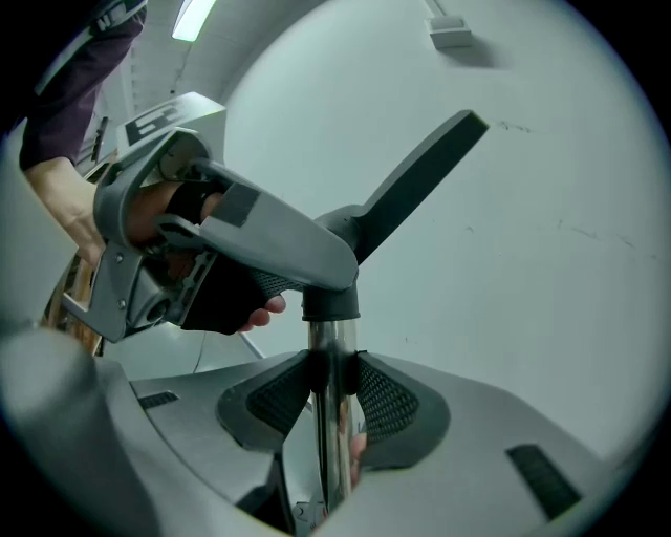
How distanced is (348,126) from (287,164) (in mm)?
243

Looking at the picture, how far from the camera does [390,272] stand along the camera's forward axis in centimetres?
31.0

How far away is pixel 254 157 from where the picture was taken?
59.5 cm

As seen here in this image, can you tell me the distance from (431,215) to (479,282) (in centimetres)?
14.1

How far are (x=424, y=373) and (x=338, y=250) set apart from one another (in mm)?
77

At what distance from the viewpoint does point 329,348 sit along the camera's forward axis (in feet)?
0.31

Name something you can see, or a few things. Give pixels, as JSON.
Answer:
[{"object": "chrome wand", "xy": [333, 420]}, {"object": "nozzle", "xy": [419, 177]}]

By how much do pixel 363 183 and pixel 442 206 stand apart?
16.6cm

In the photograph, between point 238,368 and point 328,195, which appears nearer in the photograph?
point 238,368

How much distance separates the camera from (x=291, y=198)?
0.46 metres

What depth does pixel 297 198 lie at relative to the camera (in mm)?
447

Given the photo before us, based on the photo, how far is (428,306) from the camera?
0.27 m

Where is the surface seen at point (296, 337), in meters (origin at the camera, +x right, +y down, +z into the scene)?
(-0.142, 0.243, 0.542)

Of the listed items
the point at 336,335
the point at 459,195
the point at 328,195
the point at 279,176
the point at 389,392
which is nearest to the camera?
the point at 389,392

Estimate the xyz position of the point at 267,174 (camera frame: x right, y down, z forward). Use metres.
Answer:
(-0.263, -0.373, 0.535)

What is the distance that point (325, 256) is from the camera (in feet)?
0.26

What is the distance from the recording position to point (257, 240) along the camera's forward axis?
0.06 m

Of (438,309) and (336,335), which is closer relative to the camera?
(336,335)
